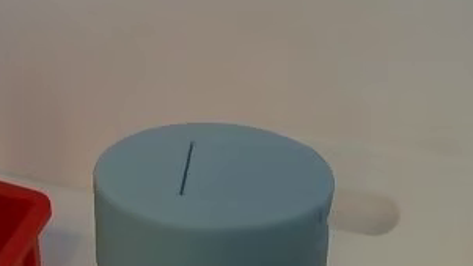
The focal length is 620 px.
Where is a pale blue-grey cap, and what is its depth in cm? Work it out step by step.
Pixel: (212, 211)
Edge pixels: (97, 217), (327, 230)
Apparent size = √((327 − 97)² + (230 − 217)²) = 230 px
True size ≈ 4.2 cm
Depth = focal length × true size / apparent size = 620 × 4.2 / 230 = 11.3 cm
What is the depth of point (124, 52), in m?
0.41
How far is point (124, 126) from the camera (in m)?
0.45
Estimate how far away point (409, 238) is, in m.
0.36
